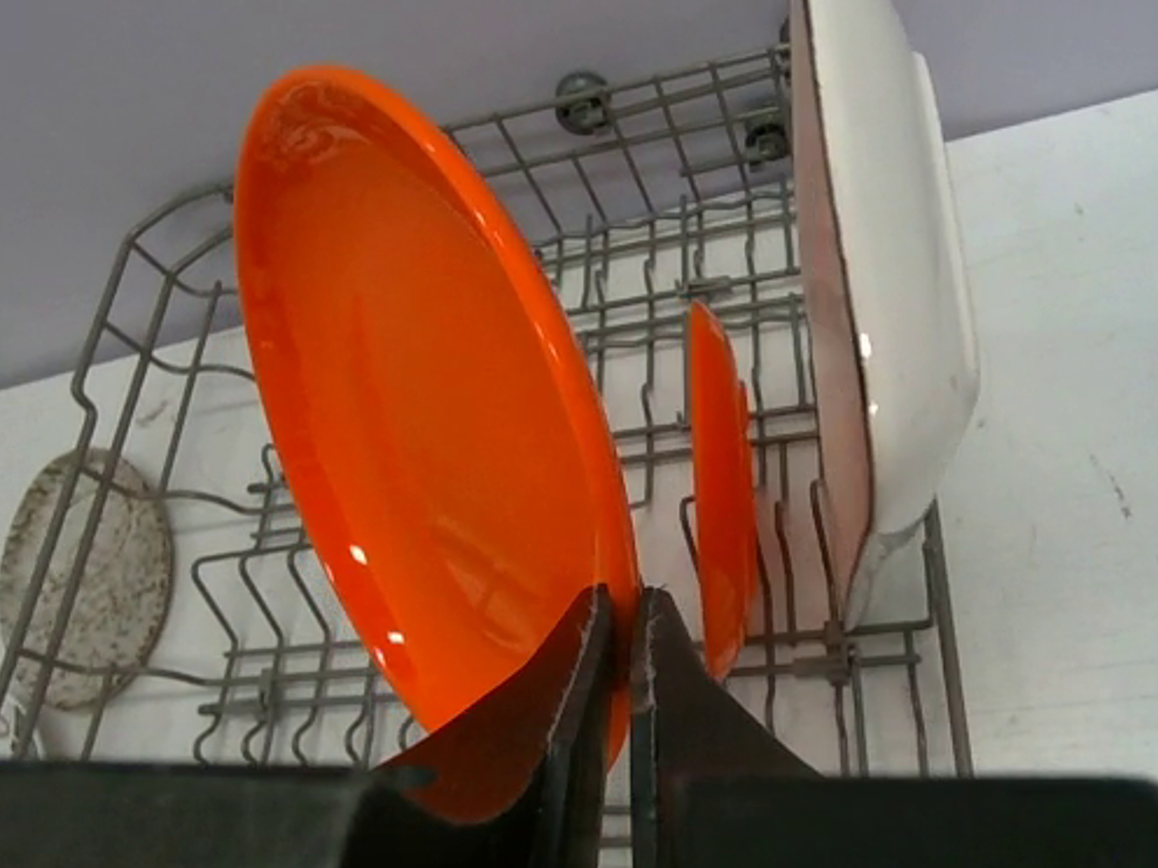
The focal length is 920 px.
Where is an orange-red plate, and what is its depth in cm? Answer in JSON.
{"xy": [717, 395], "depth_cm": 30.8}
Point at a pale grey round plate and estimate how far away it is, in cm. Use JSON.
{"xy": [110, 633], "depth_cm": 51.9}
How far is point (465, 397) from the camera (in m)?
0.202
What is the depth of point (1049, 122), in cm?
48.7
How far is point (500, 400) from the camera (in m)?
0.192
